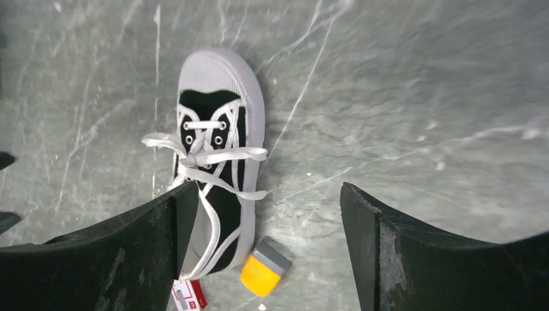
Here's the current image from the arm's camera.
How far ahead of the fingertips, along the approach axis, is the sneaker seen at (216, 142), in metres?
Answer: 0.112 metres along the approach axis.
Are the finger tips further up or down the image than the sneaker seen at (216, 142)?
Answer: In the image, the finger tips appear further down.
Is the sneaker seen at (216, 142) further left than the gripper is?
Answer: Yes
